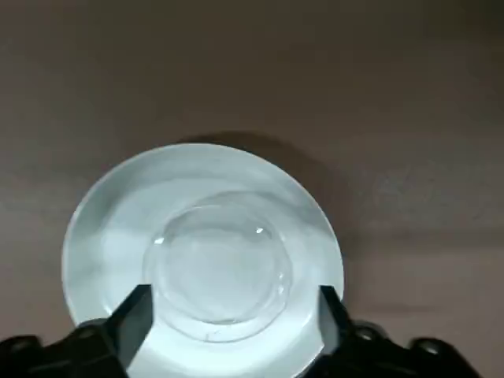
<question>What is the full left/right, up/down, forward/back move of the jaws toward the white plate located at (x=116, y=220)? Use centimeters.</question>
<answer>8 cm to the left / 3 cm up / 5 cm forward</answer>
